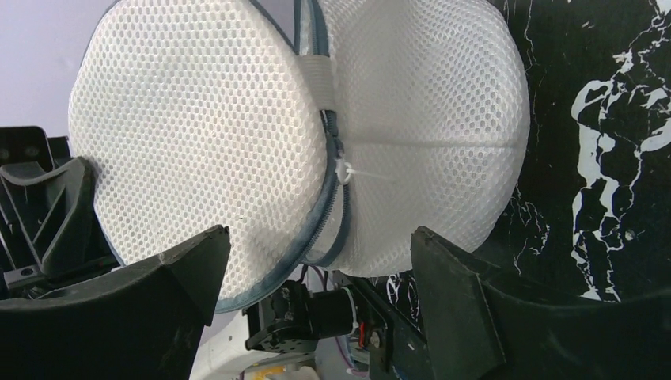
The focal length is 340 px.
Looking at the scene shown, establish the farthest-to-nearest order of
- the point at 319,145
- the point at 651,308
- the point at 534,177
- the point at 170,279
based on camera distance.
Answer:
the point at 534,177
the point at 319,145
the point at 170,279
the point at 651,308

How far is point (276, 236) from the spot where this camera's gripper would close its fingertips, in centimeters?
1.9

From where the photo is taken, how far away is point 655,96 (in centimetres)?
14.1

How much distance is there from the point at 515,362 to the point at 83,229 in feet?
0.778

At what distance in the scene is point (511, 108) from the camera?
157 millimetres

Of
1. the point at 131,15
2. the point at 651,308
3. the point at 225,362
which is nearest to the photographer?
the point at 651,308

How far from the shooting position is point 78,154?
19.4 cm

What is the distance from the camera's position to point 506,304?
6.7 centimetres

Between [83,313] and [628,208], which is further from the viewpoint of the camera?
[628,208]

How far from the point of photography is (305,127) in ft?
0.445

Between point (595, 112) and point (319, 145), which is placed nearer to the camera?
point (319, 145)

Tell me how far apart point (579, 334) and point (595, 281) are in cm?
15.3

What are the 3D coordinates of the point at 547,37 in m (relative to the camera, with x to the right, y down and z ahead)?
(0.116, -0.085, 0.186)

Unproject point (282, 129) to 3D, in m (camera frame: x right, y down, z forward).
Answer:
(-0.022, -0.027, 0.143)

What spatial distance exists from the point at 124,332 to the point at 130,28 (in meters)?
0.147

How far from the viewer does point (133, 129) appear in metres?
0.177

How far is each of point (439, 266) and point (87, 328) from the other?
9.0cm

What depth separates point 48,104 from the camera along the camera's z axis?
0.575 m

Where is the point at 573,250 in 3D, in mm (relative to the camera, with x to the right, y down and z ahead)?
(125, 30, 179)

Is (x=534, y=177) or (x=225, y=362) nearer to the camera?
(x=534, y=177)

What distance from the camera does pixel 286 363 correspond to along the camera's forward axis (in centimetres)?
72.5

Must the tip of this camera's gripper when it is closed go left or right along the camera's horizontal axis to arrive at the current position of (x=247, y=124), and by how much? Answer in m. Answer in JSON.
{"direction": "left", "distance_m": 0.031}

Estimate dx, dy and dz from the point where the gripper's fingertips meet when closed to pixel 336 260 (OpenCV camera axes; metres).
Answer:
(0.008, 0.021, 0.050)

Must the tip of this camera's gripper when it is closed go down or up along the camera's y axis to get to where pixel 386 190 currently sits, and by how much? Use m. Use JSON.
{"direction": "up", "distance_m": 0.019}

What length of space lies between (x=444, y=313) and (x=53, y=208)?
23.7cm

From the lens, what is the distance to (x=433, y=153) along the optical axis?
0.173m

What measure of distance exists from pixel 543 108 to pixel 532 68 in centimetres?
2.5
